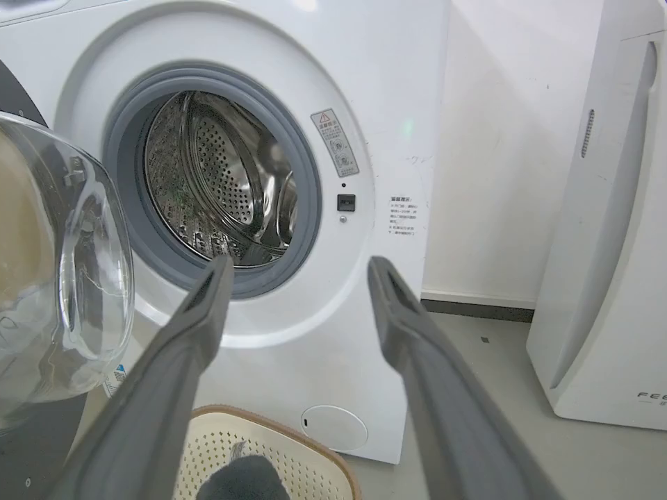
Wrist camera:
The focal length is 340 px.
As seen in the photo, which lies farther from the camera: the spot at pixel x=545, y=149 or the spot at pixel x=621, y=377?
the spot at pixel x=545, y=149
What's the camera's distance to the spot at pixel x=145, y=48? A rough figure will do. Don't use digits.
three hundred eighty-nine millimetres
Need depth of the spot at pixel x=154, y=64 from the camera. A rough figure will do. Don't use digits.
three hundred ninety-five millimetres
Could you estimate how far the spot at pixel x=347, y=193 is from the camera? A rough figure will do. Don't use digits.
four hundred twenty millimetres
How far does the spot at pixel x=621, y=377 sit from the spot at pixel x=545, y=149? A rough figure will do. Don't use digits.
four hundred seventy-one millimetres
